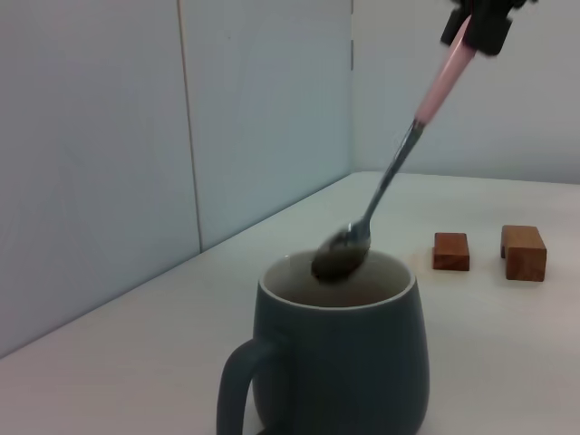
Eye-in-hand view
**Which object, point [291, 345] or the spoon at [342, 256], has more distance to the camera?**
the spoon at [342, 256]

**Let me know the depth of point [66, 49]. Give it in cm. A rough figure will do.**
40 centimeters

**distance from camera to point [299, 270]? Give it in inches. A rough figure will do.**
12 inches

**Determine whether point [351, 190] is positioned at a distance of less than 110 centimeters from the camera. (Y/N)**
Y

